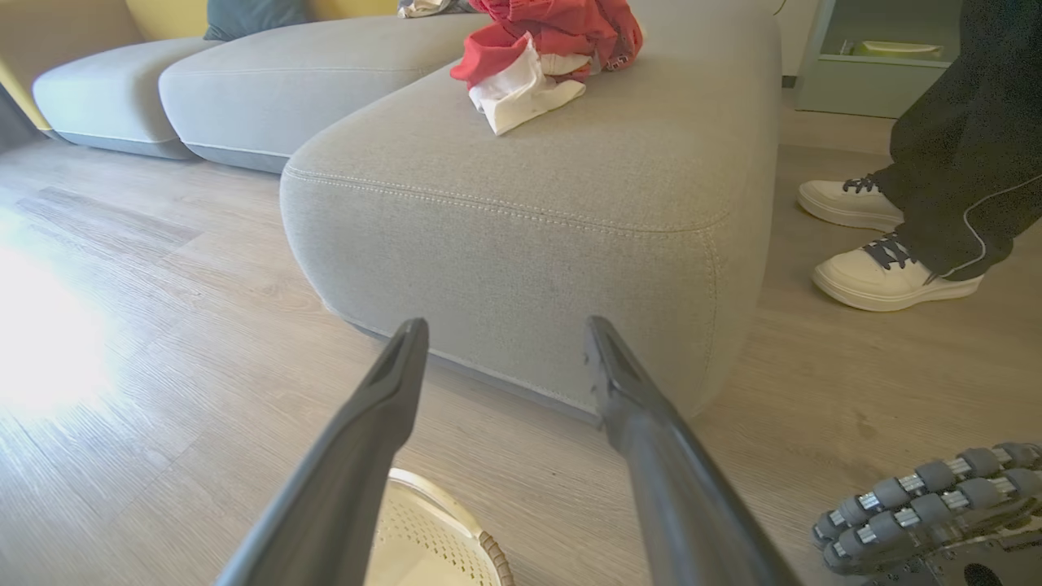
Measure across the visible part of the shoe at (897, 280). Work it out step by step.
True size ≈ 12.5 cm
Opposite edges: (889, 233), (903, 308)
Apparent size = √((903 − 889)² + (308 − 233)²) = 76 px
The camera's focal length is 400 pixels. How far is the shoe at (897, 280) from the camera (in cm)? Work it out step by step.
Depth = focal length × true size / apparent size = 400 × 12.5 / 76 = 65.8 cm
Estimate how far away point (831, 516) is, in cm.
33.4
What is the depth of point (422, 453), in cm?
53.6
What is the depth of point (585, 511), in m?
0.463
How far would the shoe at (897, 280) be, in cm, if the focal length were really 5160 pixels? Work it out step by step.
Depth = focal length × true size / apparent size = 5160 × 12.5 / 76 = 848.7 cm
